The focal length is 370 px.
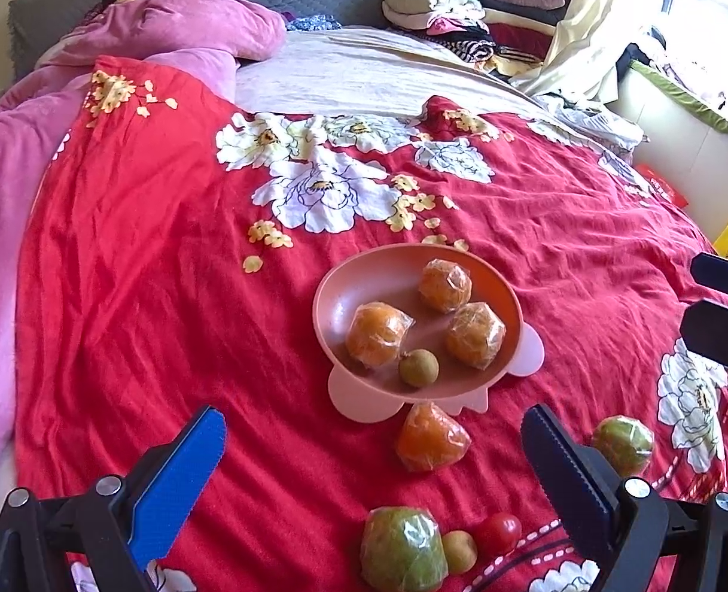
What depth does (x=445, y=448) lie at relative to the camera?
18.6 centimetres

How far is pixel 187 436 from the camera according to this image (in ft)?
0.286

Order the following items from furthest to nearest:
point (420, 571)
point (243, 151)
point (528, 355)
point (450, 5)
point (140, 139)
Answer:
point (450, 5) > point (243, 151) > point (140, 139) > point (528, 355) > point (420, 571)

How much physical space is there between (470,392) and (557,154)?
49.4cm

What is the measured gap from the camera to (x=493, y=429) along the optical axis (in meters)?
0.219

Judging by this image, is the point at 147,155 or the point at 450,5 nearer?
the point at 147,155

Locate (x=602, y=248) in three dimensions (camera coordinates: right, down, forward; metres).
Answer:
(0.255, -0.053, 0.334)

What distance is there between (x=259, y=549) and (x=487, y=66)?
1.792m

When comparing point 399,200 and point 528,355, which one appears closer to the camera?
point 528,355

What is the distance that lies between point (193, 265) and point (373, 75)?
2.320 feet

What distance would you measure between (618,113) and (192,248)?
2072 millimetres

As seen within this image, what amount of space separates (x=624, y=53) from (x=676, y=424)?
197.6 cm

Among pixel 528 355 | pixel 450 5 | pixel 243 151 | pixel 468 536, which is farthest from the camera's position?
pixel 450 5

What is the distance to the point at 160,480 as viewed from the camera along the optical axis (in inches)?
2.73

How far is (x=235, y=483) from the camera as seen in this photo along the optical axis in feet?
0.589

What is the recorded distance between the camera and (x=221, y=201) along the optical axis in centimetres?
35.3

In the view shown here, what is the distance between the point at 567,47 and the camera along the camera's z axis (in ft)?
3.955

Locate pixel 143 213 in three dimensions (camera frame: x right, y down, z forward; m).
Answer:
(-0.204, -0.077, 0.291)

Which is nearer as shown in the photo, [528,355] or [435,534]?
[435,534]

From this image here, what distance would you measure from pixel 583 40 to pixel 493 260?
1.618 m

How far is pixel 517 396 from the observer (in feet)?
0.765

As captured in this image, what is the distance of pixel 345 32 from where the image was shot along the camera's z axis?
1312 mm

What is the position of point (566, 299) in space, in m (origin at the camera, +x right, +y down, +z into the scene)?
(0.180, 0.002, 0.294)
